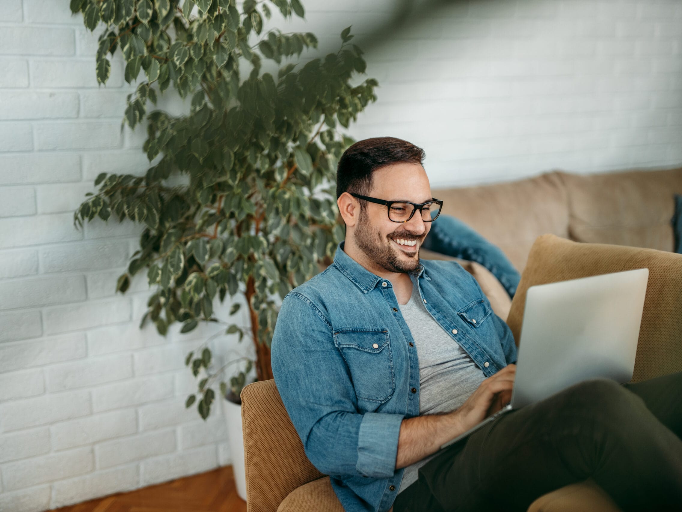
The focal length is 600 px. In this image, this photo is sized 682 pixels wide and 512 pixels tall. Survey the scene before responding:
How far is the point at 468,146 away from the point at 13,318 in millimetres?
1567

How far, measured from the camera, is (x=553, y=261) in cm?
123

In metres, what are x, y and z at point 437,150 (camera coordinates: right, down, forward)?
(0.34, -0.37, 2.13)

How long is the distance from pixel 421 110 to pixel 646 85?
72.9 inches

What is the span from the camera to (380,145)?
1066 mm

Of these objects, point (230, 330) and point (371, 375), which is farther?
point (230, 330)

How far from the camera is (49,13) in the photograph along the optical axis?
151 centimetres

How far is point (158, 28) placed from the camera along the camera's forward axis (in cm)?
141

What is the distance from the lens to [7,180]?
1541mm

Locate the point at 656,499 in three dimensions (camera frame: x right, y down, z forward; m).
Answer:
(0.16, 0.12, 0.30)

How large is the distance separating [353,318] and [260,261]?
540 mm

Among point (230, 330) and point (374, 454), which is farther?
point (230, 330)

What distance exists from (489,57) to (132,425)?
5.36 ft

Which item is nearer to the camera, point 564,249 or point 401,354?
point 401,354

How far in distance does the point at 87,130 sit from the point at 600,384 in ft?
4.79

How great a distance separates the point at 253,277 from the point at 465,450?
906 mm

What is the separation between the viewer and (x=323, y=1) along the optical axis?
441mm

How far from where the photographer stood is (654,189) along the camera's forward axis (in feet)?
6.93

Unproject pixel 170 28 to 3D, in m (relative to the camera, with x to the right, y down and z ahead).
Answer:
(-0.45, -0.60, 1.58)

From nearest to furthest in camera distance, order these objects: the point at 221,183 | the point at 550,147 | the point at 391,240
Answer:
1. the point at 391,240
2. the point at 221,183
3. the point at 550,147

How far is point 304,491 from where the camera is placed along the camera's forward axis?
1019 millimetres

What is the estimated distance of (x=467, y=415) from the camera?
2.85ft

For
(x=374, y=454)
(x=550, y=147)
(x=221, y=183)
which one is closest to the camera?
(x=374, y=454)
